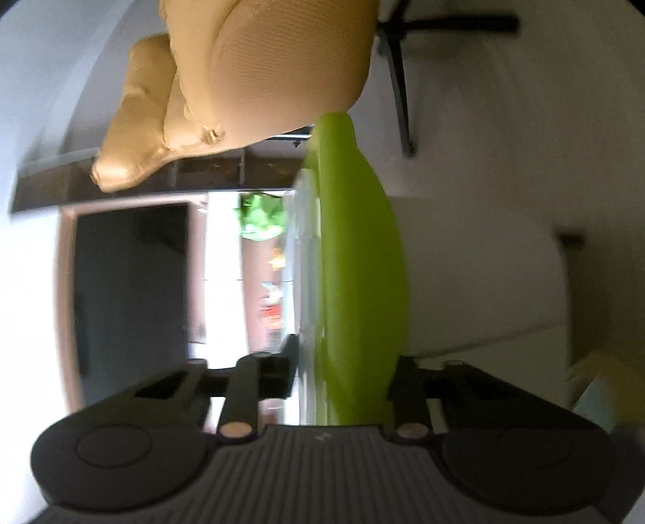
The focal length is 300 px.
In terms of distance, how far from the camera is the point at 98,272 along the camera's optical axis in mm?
1693

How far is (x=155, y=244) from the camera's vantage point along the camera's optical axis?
1.825 meters

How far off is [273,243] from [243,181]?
0.509m

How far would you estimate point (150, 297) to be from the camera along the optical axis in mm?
1792

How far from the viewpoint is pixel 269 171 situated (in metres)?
2.134

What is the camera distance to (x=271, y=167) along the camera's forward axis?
2165 millimetres

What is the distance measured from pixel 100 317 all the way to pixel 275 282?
1376 mm

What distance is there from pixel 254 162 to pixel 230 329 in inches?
49.26

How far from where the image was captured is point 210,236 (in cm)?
193.8

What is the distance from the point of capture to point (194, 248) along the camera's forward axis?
190.0 cm

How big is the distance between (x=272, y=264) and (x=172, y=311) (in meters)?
0.800

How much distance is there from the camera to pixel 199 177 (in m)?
1.975

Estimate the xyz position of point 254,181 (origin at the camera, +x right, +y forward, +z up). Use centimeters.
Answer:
(-52.0, 200.1, 66.6)

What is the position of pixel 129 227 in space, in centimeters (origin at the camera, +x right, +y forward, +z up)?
(-142.6, 177.6, 33.7)

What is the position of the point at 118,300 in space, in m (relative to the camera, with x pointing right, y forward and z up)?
(-1.481, 1.723, -0.179)

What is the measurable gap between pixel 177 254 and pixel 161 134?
4.214ft

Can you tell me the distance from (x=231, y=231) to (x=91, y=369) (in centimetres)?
152.1

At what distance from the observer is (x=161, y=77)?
2.246ft
